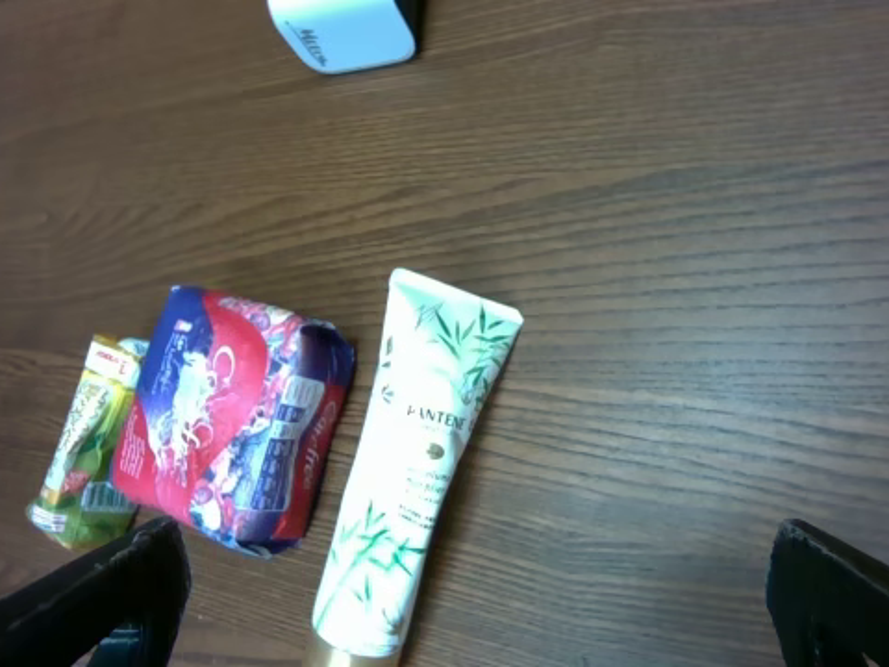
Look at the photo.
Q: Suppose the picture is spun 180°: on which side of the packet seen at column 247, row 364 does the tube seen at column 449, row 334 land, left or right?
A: left
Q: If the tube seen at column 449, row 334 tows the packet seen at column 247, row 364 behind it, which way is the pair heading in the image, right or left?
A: right
